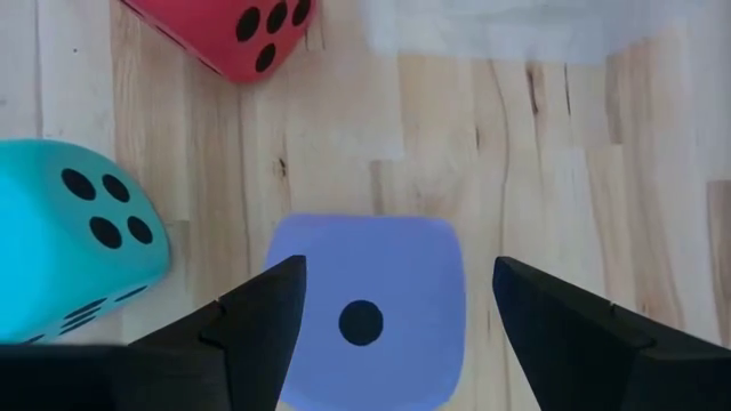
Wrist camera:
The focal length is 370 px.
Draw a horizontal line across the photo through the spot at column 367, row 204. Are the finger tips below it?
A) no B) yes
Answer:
B
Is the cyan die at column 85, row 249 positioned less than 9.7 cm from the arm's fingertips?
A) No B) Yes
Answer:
A
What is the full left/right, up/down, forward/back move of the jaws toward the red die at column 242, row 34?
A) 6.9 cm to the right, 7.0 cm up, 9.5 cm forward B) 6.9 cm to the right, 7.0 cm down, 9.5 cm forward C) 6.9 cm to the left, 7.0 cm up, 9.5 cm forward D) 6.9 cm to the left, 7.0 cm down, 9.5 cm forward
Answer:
C
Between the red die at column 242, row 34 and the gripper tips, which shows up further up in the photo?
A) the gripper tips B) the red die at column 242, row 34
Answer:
B
